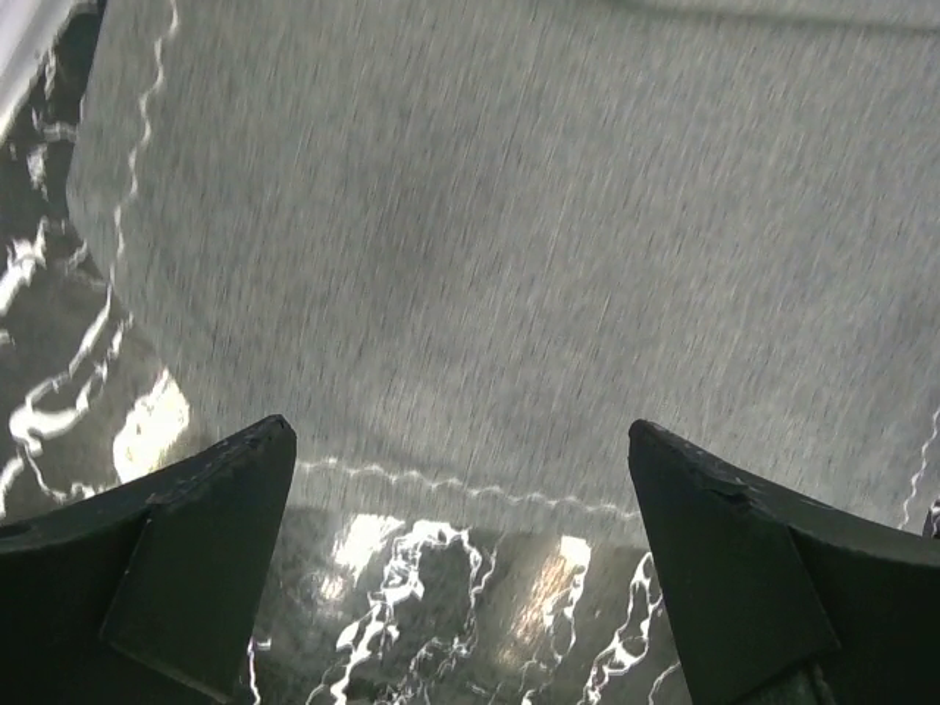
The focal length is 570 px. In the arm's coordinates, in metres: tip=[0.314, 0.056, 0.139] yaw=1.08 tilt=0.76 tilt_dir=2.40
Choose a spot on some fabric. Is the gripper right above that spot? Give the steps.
Fabric: pixel (464, 235)
Where the gripper would land: (404, 361)
Offset right in the image ≈ 0.027 m
Offset up in the image ≈ 0.059 m
Image right, in the arm's axes = (cos(yaw), sin(yaw)) = (cos(1.08), sin(1.08)) = (0.471, 0.882)
Image up, in the arm's axes = (-sin(yaw), cos(yaw)) = (-0.882, 0.471)
Move = offset right · image right + offset up · image up = 0.027 · (0.471, 0.882) + 0.059 · (-0.882, 0.471) = (-0.039, 0.052) m
Target = tip + move = (0.314, 0.056) + (-0.039, 0.052) = (0.275, 0.108) m
Length of the move = √((-0.039)² + 0.052²) = 0.065 m
Lined up (within 0.02 m)? 0.065 ≥ 0.02, so no
